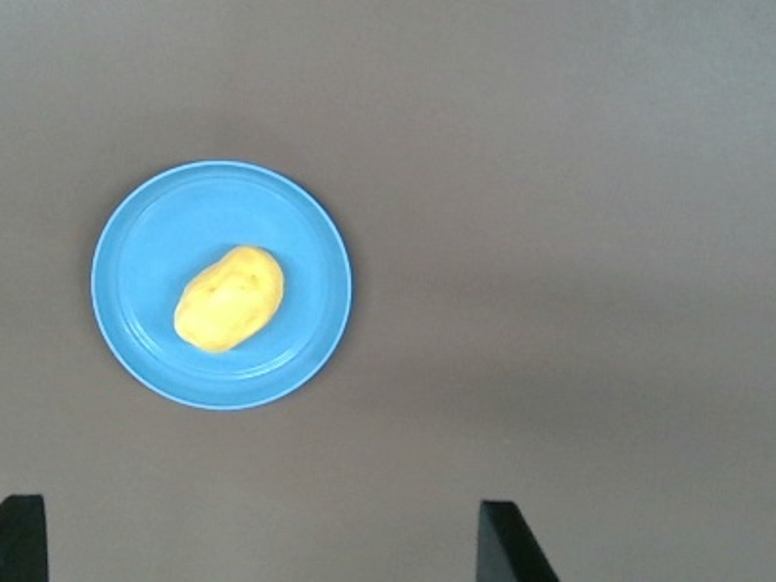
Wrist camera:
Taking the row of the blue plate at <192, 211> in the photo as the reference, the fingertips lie below it.
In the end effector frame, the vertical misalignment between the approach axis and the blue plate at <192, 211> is 40 mm up.
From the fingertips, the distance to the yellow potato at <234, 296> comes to 381 mm.
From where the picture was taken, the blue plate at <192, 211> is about 567 mm away.
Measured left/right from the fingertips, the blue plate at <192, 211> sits 82 mm to the left.
